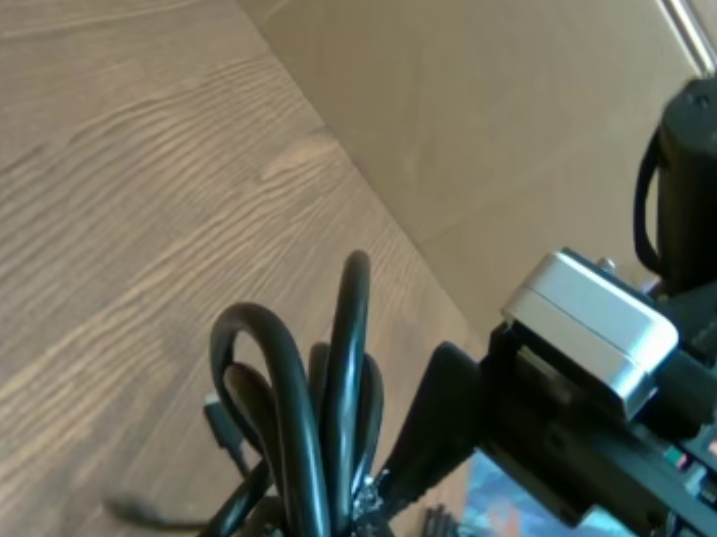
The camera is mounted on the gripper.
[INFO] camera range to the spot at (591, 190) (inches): 35.8
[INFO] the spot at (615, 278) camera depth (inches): 7.4
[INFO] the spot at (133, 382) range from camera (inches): 17.8
